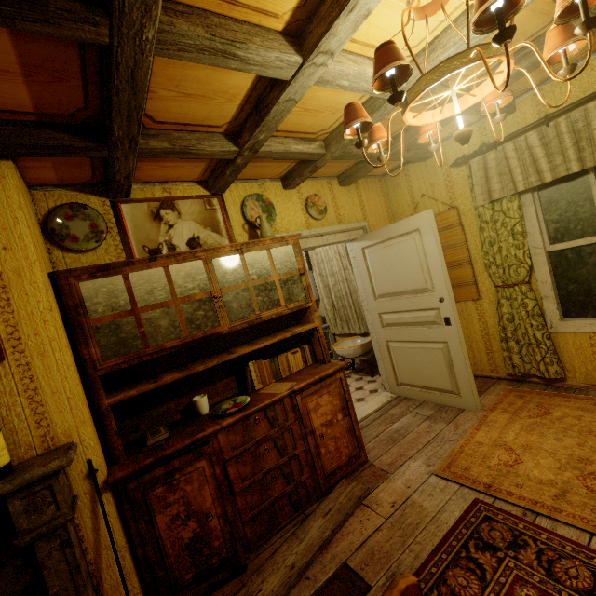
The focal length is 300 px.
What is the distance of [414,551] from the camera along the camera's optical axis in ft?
5.94

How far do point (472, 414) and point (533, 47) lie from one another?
3002 millimetres

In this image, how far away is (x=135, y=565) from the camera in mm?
1783

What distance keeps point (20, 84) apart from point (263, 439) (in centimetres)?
241

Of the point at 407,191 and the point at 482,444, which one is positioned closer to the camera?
the point at 482,444

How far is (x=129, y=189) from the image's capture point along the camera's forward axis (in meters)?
2.32

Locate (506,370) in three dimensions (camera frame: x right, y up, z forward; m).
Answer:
(2.40, -0.83, 3.43)

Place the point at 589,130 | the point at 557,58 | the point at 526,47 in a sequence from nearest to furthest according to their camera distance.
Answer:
the point at 557,58
the point at 526,47
the point at 589,130

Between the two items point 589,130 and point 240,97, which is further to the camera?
point 589,130

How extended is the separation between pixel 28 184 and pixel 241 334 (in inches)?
75.4

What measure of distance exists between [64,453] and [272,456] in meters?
1.31

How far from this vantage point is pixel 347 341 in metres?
5.40

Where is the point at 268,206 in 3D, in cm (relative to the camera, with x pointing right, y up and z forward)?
(-31, 97, 314)

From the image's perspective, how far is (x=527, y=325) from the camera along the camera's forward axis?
3117 millimetres

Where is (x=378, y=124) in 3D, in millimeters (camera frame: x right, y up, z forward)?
(472, 1018, 1746)

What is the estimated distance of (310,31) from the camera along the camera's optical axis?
140 cm

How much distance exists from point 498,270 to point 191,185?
3277 millimetres

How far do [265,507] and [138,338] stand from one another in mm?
1531

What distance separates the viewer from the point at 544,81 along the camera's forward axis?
266cm

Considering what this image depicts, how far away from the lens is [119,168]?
198cm

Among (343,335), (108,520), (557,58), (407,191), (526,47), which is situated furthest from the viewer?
(343,335)

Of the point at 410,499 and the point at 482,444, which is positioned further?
the point at 482,444

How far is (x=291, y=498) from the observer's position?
7.63ft
